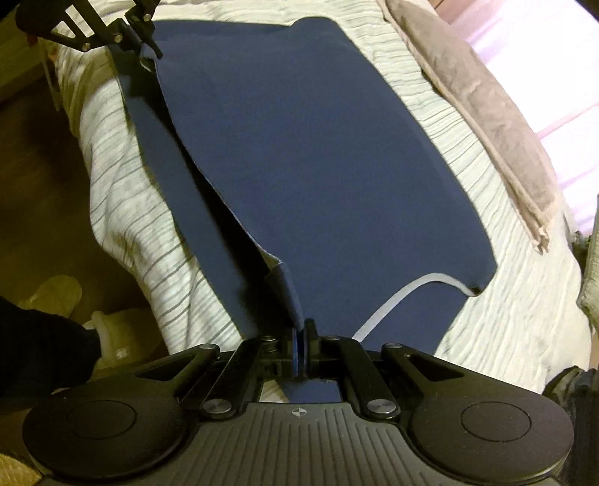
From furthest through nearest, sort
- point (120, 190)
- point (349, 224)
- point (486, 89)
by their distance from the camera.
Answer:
point (486, 89) → point (349, 224) → point (120, 190)

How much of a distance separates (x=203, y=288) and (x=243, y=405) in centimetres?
11.1

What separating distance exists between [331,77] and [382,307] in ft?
0.784

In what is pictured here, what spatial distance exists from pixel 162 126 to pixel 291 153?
4.03 inches

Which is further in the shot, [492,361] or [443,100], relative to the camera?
[443,100]

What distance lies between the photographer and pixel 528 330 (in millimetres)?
293

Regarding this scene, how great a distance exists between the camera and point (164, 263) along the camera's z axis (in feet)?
0.521

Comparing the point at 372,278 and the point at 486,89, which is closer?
the point at 372,278

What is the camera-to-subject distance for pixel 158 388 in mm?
61

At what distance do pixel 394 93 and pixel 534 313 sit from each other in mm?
381

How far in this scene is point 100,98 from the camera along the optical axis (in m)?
0.169

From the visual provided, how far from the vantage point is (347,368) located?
0.077 meters

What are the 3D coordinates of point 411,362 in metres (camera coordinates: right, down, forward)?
(0.038, 0.032, 0.082)

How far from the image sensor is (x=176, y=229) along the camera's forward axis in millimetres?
166

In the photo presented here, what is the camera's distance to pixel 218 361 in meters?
0.087

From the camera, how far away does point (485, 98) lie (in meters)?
0.372

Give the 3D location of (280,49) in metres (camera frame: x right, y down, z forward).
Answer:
(-0.015, -0.229, 0.241)

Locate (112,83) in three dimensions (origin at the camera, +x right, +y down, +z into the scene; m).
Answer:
(-0.156, -0.155, 0.171)

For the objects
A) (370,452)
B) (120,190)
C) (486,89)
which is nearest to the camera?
(370,452)

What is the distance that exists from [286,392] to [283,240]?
0.323 feet

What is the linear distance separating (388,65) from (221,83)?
0.276m

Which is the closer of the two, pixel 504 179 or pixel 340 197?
pixel 340 197

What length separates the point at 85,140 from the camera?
172mm
